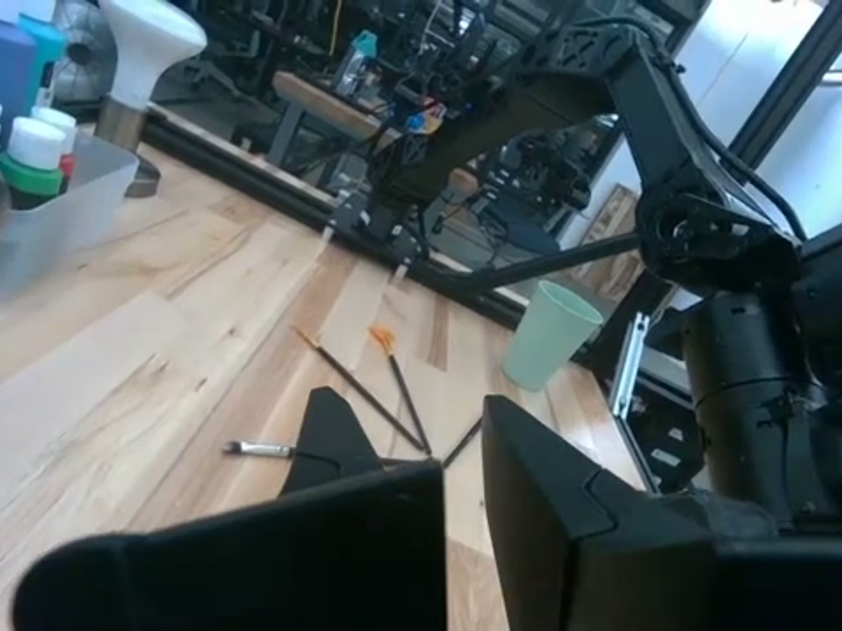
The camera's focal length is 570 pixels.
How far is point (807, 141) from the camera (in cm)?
346.1
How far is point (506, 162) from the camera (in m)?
2.459
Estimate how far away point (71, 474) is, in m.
0.278
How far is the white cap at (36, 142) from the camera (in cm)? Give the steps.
True size ≈ 2.8 cm
Opposite edges: (30, 167), (41, 123)
Size in pixels = sqrt((41 - 30)^2 + (167 - 123)^2) = 45 px
Distance = focal length * true size / size in pixels = 570 * 2.8 / 45 = 35.5 cm
